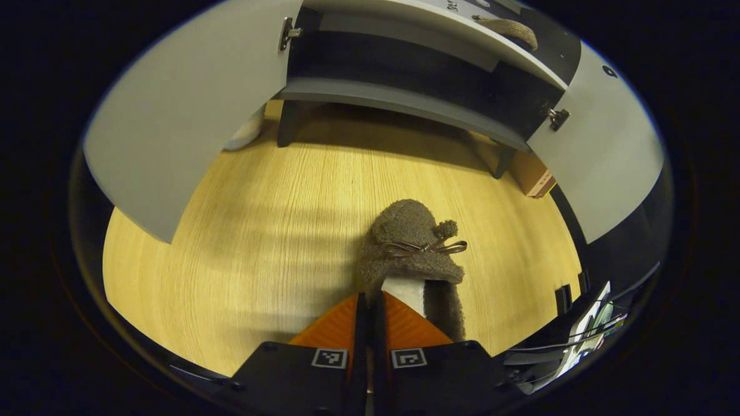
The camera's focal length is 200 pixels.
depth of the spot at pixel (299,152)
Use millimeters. 238 mm
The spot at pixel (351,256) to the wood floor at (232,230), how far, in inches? 4.9 in
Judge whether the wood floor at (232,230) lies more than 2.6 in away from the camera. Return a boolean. true
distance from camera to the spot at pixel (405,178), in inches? 9.9 in
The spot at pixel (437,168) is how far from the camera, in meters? 0.278 m
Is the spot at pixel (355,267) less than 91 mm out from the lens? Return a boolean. false
